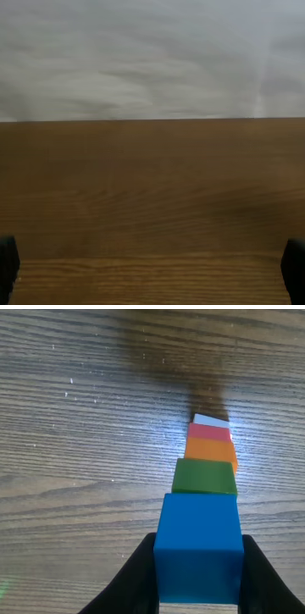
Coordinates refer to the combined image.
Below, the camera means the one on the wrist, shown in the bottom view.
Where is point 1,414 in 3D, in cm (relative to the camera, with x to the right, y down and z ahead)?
(-10.8, -3.4, 22.2)

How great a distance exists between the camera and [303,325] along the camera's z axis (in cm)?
16.0

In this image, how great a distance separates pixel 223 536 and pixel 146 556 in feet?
0.074

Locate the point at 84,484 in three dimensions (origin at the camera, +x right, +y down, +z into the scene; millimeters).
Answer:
(-54, 19, 239)

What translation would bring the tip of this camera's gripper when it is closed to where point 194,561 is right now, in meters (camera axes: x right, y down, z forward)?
(-0.004, -0.003, -0.020)

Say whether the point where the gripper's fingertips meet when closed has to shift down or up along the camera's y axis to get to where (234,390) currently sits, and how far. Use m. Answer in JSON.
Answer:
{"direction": "up", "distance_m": 0.080}

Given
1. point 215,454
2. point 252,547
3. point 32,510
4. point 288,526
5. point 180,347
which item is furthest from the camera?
point 32,510

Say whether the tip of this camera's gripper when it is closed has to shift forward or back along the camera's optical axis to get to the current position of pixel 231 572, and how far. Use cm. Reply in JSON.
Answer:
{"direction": "back", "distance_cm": 2.1}

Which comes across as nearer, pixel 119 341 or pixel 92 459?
pixel 119 341

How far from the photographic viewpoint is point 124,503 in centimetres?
24.2

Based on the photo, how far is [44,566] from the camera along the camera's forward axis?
0.291 meters

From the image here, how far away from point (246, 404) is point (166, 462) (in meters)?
0.074

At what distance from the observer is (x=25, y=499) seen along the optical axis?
255 mm

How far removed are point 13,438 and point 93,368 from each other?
86 millimetres

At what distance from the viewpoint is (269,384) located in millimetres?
179

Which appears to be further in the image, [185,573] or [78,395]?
[78,395]

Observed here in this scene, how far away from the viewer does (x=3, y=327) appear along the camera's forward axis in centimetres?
19.5

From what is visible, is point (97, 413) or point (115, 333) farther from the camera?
point (97, 413)

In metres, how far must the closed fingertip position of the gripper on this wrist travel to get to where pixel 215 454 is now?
0.053

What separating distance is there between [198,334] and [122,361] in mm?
53

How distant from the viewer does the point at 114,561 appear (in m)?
0.275

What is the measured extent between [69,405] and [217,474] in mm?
139

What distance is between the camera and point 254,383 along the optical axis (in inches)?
7.10

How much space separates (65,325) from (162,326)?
2.42 inches

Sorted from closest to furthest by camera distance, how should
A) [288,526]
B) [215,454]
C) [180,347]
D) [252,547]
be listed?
[252,547] < [215,454] < [180,347] < [288,526]

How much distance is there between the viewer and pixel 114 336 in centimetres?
18.4

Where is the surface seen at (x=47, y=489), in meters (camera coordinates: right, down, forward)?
(-0.085, 0.024, 0.247)
